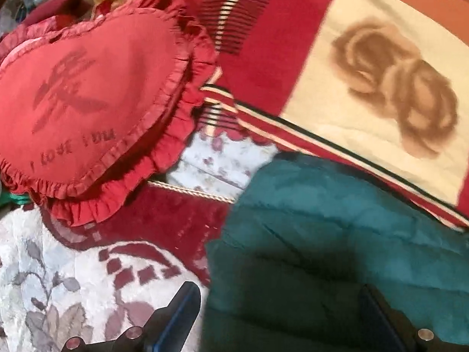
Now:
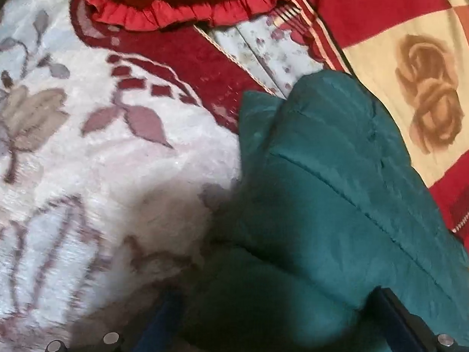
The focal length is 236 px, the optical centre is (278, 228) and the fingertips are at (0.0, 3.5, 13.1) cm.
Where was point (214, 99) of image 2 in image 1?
[193, 254]
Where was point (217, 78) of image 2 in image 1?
[191, 224]
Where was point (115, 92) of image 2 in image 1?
[115, 292]
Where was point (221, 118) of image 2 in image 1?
[204, 273]
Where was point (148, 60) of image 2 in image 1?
[128, 242]
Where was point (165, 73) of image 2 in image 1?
[144, 250]
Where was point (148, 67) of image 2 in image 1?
[130, 250]
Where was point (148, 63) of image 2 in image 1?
[129, 245]
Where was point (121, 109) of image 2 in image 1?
[124, 310]
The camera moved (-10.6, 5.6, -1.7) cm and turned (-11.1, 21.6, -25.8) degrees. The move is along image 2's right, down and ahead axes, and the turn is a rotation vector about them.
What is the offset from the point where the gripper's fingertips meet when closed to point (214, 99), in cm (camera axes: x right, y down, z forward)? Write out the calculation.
In image 1: (193, 254)
Lens distortion: noticeable, but triangulation still works here
With the camera's turn undone = (193, 254) rotated by (11.1, -21.6, 25.8) degrees = (78, 136)
Shift in x = 78 - 214 = -136 px
Pixels from centre = 78 - 278 = -200 px
Depth = (focal length * move right - pixels from centre * move ahead) / shift = (236 * (-10.6) - (-200) * (-1.7)) / (-136) = (-2501.6 - 340) / (-136) = -2841.6 / (-136) = 20.9 cm
Right of the camera ~ -6.6 cm
Down from the camera ~ -13.2 cm
From the fingertips = (right, down, depth) - fingertips = (-6.6, -13.2, 20.9) - (0.0, 3.5, 13.1) = (-6.6, -16.7, 7.8) cm
Is that point where the fingertips would close? no
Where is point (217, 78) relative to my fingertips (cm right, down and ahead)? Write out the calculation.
In image 1: (191, 224)
Lens distortion: noticeable, but triangulation still works here
With the camera's turn undone = (191, 224) rotated by (11.1, -21.6, 25.8) degrees = (90, 98)
Shift in x = 90 - 217 = -127 px
Pixels from centre = 90 - 278 = -188 px
Depth = (focal length * move right - pixels from centre * move ahead) / shift = (236 * (-10.6) - (-188) * (-1.7)) / (-127) = (-2501.6 - 319.6) / (-127) = -2821.2 / (-127) = 22.2 cm
Right of the camera ~ -6.9 cm
Down from the camera ~ -17.0 cm
From the fingertips = (right, down, depth) - fingertips = (-6.9, -17.0, 22.2) - (0.0, 3.5, 13.1) = (-6.9, -20.5, 9.1) cm
Is that point where the fingertips would close? no
